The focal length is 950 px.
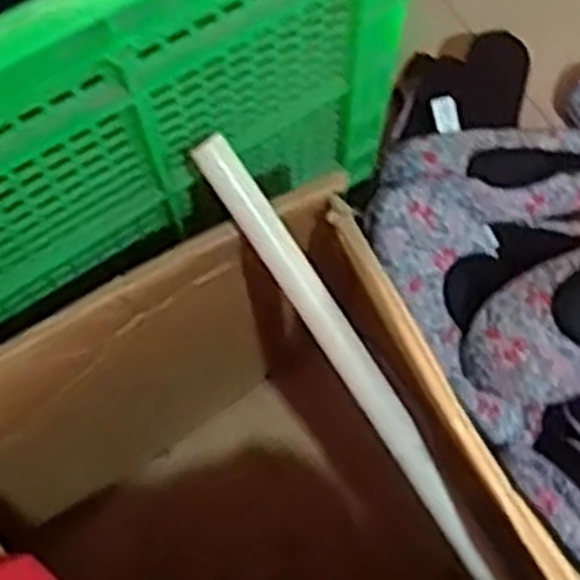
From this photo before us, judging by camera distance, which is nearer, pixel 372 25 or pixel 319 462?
pixel 372 25

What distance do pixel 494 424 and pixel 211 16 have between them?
47.4cm

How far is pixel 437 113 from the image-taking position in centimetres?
88.4

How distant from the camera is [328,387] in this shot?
871mm

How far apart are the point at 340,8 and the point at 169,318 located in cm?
36.0

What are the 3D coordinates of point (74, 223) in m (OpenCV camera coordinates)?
(-0.138, -0.043, 0.613)

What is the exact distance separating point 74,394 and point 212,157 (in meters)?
0.314

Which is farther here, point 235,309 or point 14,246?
point 235,309

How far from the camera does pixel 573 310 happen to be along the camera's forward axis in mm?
770

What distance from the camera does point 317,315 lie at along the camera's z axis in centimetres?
63.5

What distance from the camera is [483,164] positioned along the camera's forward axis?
2.791 ft

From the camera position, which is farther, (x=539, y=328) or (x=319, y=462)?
(x=319, y=462)

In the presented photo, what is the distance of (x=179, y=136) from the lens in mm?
596

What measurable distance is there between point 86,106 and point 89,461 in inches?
17.08

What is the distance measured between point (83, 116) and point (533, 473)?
18.81 inches

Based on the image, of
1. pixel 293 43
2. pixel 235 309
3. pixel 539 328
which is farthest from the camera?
pixel 235 309

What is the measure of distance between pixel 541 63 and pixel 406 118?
482mm

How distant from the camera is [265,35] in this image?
549 mm

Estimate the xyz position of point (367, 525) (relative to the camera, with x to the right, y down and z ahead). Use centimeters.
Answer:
(6.8, 20.2, 86.0)

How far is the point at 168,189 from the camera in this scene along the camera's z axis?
64.6 cm

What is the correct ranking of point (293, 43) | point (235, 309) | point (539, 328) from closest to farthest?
point (293, 43), point (539, 328), point (235, 309)

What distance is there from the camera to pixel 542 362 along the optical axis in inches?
30.43

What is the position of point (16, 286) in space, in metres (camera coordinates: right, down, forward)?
(-0.179, -0.004, 0.636)
